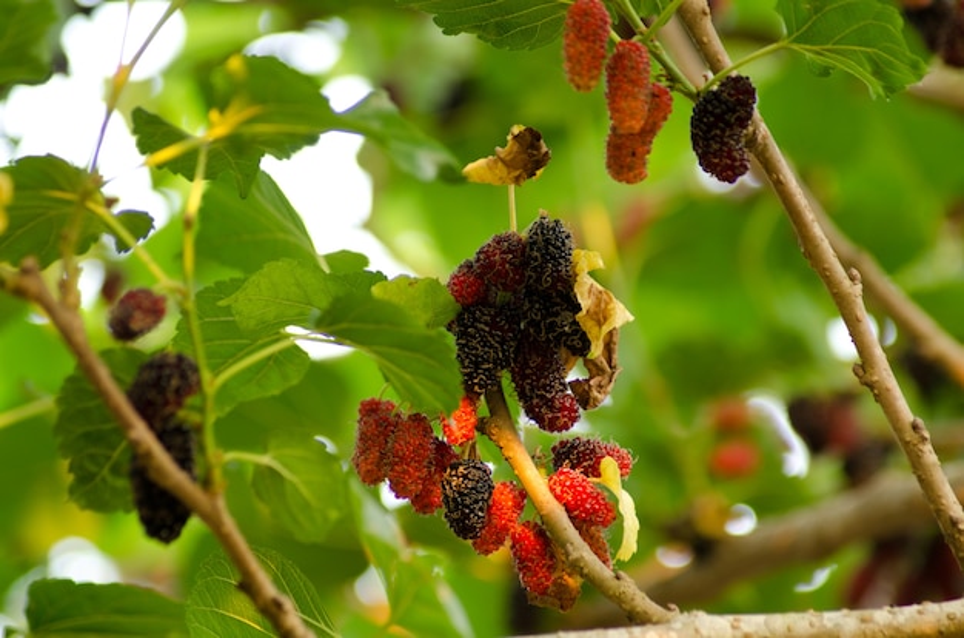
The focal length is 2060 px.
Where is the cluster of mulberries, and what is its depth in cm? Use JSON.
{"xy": [518, 325], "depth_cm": 48.3}
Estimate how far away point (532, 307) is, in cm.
48.4
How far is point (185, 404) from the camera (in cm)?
41.9
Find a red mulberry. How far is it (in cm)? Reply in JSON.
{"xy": [154, 495], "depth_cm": 41.2}
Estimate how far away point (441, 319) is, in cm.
48.4
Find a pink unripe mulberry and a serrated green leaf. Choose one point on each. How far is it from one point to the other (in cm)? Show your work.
Pink unripe mulberry: pixel (629, 87), depth ~ 46.6 cm
Serrated green leaf: pixel (96, 436), depth ~ 51.0 cm
Gap in the image plane ~ 15.3 cm
Depth gap = 51.0 - 46.6 = 4.4 cm
Distance = sqrt(gap in the image plane**2 + depth gap**2) = sqrt(15.3**2 + 4.4**2) = 15.9 cm
